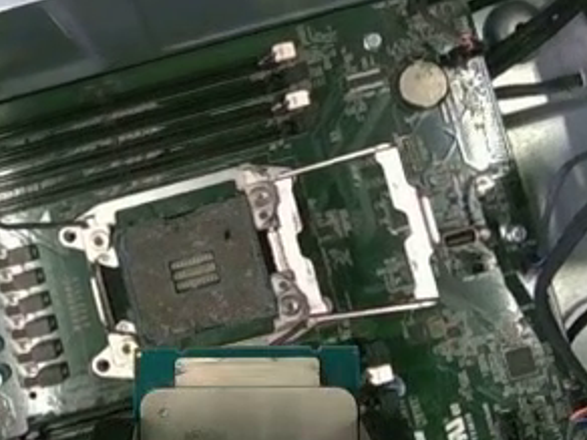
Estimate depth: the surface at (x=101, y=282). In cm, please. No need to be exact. 33 centimeters
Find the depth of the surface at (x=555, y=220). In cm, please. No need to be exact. 36 centimeters
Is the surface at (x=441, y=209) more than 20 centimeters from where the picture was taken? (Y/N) Y
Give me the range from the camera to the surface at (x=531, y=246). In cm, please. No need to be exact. 35 centimeters
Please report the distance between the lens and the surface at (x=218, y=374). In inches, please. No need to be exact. 6 inches
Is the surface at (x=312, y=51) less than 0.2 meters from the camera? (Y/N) N
